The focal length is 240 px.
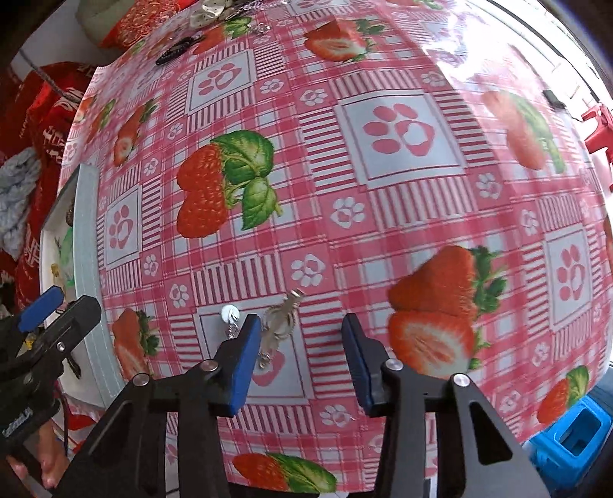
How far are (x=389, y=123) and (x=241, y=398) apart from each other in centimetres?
16.8

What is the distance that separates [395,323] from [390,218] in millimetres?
58

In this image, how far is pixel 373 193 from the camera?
0.419ft

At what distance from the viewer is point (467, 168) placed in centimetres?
11.3

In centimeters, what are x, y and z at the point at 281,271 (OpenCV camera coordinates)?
(-1.1, 0.6, 13.9)

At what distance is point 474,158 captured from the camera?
0.366 feet

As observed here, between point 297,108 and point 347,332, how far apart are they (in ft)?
0.491

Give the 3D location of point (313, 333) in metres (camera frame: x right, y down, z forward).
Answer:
(0.008, 0.041, 0.132)

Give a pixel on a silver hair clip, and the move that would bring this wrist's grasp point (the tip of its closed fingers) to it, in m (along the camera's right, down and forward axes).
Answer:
[279,326], offset (-0.013, 0.002, 0.008)

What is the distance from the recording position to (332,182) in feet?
0.441

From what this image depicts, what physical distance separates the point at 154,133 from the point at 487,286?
30.8 centimetres

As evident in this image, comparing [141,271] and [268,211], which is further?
[141,271]

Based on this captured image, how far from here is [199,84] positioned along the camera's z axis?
174 millimetres

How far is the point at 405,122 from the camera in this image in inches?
4.87

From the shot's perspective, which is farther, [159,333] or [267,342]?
[159,333]

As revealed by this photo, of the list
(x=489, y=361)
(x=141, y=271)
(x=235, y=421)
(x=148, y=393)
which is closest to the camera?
(x=148, y=393)

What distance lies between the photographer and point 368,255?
0.127 meters

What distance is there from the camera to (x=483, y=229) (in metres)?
0.109
